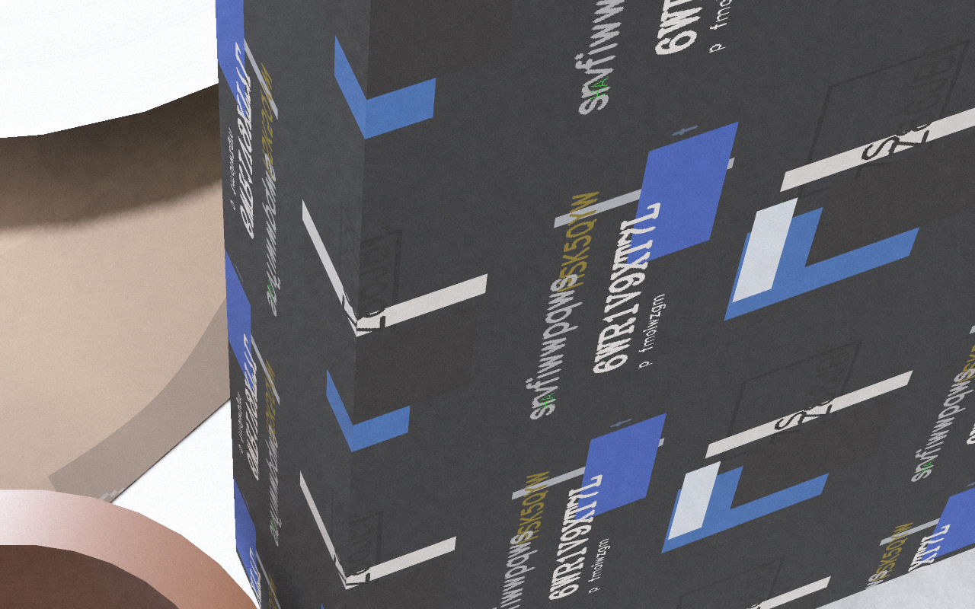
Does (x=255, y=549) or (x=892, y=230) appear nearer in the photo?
(x=892, y=230)

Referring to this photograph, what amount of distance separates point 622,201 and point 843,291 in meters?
0.064

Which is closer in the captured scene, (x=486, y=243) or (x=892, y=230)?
(x=486, y=243)

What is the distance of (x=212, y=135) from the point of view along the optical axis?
1.901ft

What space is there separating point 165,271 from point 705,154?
0.220m

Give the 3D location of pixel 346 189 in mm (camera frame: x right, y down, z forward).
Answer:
(-17, -14, 343)

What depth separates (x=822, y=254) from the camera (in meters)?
0.403

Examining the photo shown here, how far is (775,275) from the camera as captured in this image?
0.402 metres

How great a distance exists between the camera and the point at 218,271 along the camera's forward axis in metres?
0.564

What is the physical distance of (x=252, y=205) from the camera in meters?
0.404

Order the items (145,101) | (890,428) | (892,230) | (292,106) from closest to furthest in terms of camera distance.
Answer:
(292,106) < (892,230) < (890,428) < (145,101)

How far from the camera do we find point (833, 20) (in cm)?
34.7

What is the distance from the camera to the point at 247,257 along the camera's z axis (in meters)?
0.422

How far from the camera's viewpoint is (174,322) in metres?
0.557

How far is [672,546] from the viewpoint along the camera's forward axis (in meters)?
0.476

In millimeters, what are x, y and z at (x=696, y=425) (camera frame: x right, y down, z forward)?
(32, 19, 436)

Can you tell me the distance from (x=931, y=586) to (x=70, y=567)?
0.165 metres

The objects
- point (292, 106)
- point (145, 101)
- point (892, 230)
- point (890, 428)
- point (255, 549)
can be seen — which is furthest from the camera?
point (145, 101)

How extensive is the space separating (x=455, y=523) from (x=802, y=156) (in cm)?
8.9

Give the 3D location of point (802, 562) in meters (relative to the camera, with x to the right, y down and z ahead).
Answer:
(0.056, 0.046, 0.510)

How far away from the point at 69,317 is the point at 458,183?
0.228m

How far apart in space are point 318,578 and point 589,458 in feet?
0.174

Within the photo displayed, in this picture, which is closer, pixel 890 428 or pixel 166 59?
pixel 890 428
